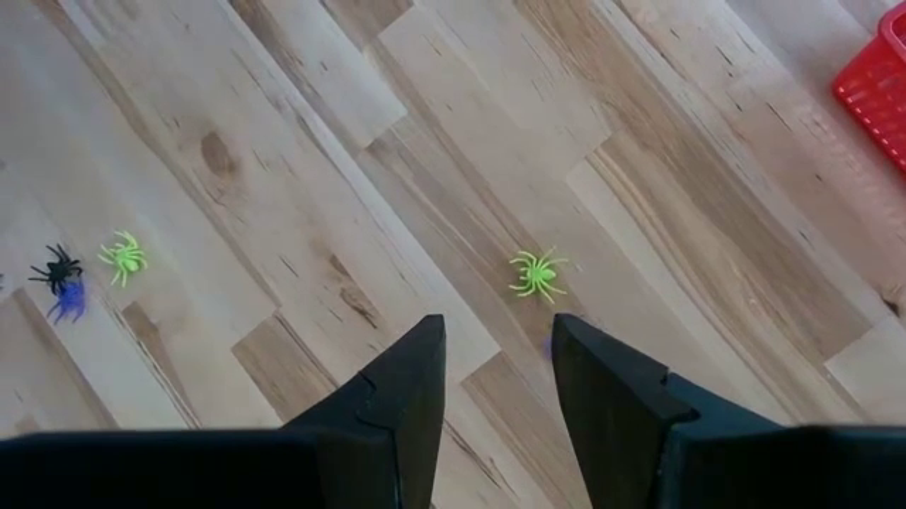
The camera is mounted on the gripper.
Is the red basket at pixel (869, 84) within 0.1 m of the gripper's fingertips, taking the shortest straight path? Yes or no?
no
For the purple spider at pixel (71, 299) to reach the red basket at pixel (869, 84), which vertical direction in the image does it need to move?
up
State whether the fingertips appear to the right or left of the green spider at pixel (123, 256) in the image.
right
